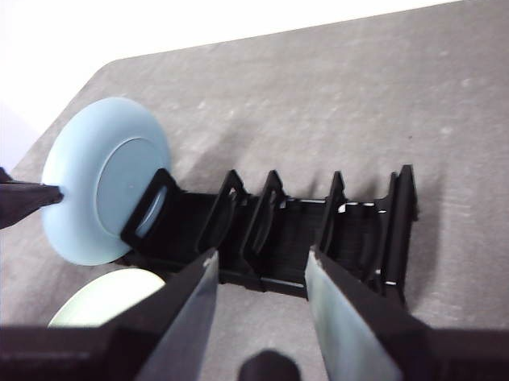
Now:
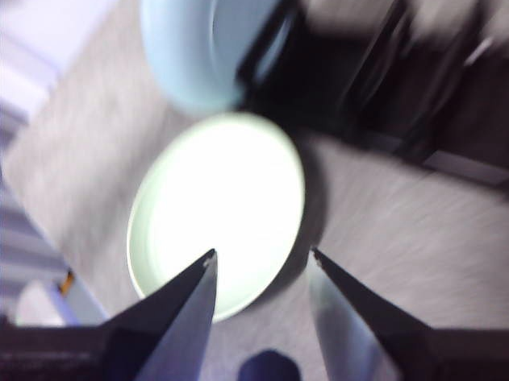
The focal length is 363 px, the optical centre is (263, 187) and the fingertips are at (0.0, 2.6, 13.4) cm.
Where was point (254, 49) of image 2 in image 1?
[134, 217]
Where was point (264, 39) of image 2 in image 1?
[142, 209]
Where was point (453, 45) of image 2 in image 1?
[261, 196]
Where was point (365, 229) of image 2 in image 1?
[227, 343]
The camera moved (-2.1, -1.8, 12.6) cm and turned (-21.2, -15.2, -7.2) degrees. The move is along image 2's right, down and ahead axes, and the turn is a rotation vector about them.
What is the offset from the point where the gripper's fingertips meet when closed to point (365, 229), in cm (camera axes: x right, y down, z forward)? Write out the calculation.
In image 1: (227, 343)
Lens distortion: small
Corrected for the turn = (227, 343) rotated by (21.2, 15.2, 7.2) degrees = (314, 201)
Disparity in x = 314 - 365 = -51 px
Pixels from centre = 314 - 263 = 51 px
Depth = (focal length × move right - pixels from centre × move ahead) / disparity = (363 × (-2.1) - 51 × 12.6) / (-51) = (-762.3 - 642.6) / (-51) = -1404.9 / (-51) = 27.5 cm
Right of the camera = (x - centre x) × depth / focal length = (365 - 263) × 27.5 / 363 = 7.7 cm
Down from the camera = (y - centre y) × depth / focal length = (229 - 187) × 27.5 / 363 = 3.2 cm
From the fingertips = (right, down, depth) - fingertips = (7.7, 3.2, 27.5) - (0.0, 2.6, 13.4) = (7.7, 0.6, 14.1) cm
Is that point where the fingertips would close? no
